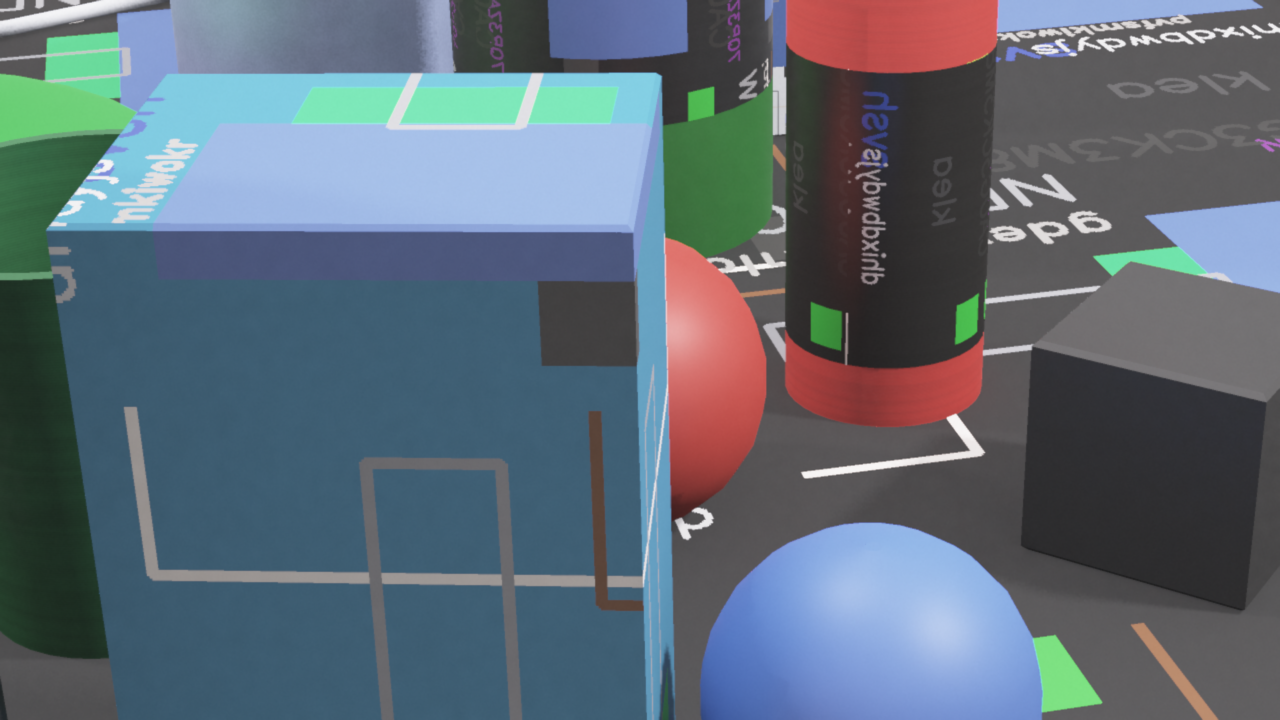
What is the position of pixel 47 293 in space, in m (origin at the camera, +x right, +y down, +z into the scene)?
(-0.104, -0.012, 0.407)

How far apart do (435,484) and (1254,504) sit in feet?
0.612

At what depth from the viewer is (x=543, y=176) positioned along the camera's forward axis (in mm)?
331

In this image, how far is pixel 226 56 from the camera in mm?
717

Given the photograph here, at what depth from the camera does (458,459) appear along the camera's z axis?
331 millimetres

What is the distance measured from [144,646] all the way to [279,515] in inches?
1.28

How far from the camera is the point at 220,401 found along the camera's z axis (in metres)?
0.330

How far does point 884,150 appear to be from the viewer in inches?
19.80

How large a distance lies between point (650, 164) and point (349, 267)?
0.053 m

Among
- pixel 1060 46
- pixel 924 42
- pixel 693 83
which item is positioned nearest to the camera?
pixel 924 42

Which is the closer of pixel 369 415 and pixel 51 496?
pixel 369 415

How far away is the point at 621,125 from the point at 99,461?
3.62 inches

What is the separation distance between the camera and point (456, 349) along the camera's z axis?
0.323 m

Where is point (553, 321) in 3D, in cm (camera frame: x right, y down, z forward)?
(-1.2, -0.5, 32.0)

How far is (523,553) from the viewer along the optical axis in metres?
0.337

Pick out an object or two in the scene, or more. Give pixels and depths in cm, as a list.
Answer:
- cube [1160,435]: 45.2 cm

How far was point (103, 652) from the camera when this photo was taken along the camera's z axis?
45.2cm

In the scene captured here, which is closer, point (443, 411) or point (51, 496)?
point (443, 411)
